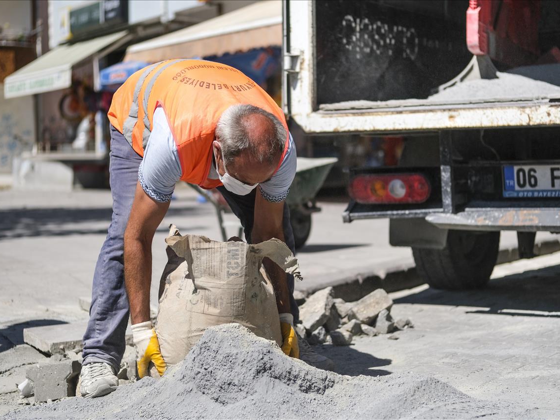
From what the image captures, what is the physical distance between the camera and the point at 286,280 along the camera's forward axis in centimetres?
322

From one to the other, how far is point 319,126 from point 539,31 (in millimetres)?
2586

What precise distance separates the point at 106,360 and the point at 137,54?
12019mm

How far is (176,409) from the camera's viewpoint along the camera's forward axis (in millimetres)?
2417

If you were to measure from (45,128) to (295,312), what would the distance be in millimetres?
22435

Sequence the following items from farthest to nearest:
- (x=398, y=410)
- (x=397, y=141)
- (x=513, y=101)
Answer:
(x=397, y=141) > (x=513, y=101) > (x=398, y=410)

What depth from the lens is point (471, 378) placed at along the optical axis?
3.21m

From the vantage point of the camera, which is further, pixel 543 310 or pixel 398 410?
pixel 543 310

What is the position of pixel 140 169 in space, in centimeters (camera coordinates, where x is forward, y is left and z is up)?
(280, 52, 15)

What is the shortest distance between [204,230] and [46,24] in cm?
1466

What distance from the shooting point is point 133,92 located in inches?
121

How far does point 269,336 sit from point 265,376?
0.43 metres

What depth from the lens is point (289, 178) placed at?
2.94 m

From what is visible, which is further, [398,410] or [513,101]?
[513,101]

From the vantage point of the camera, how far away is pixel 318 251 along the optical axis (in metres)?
7.58

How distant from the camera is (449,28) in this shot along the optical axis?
5.63m

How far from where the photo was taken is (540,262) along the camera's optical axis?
684cm

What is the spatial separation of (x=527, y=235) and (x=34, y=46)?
65.6ft

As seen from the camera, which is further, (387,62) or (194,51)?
(194,51)

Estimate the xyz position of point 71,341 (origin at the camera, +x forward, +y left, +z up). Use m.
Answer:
(3.71, 1.03, -0.65)

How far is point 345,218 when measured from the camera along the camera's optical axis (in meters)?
4.59

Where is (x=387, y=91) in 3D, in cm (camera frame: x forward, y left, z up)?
(518, -75, 83)

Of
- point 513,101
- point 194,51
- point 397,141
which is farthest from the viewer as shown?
point 397,141
